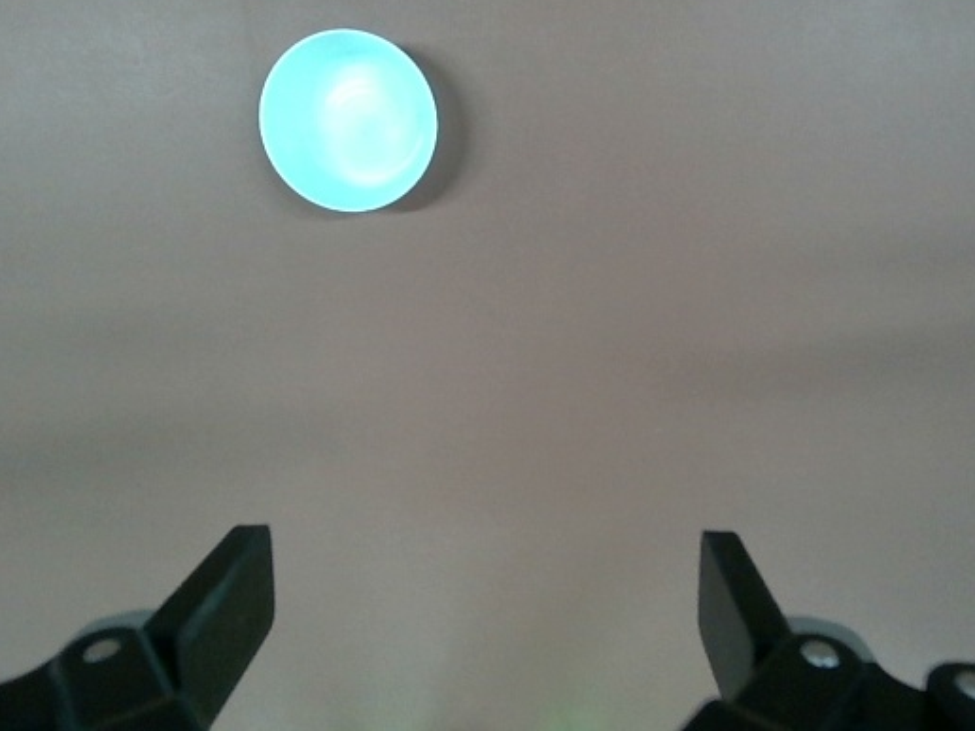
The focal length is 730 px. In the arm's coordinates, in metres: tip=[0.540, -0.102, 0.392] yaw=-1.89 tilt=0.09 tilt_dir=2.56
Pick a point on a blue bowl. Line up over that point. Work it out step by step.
Blue bowl: at (348, 121)
Going straight down, the gripper lands at: (533, 256)
Gap right in the image ≈ -0.132 m
Gap up in the image ≈ 0.101 m
Image right, in the arm's axes = (cos(yaw), sin(yaw)) = (cos(-1.89), sin(-1.89)) = (-0.314, -0.949)
Image up, in the arm's axes = (-sin(yaw), cos(yaw)) = (0.949, -0.314)
Move = gap right * image right + gap up * image up = -0.132 * (-0.314, -0.949) + 0.101 * (0.949, -0.314) = (0.137, 0.094) m
Goal = tip + move = (0.540, -0.102) + (0.137, 0.094) = (0.677, -0.008) m
Distance to move = sqrt(0.137^2 + 0.094^2) = 0.166 m
Lined up to begin with (within 0.02 m)? 0.166 >= 0.02, so no
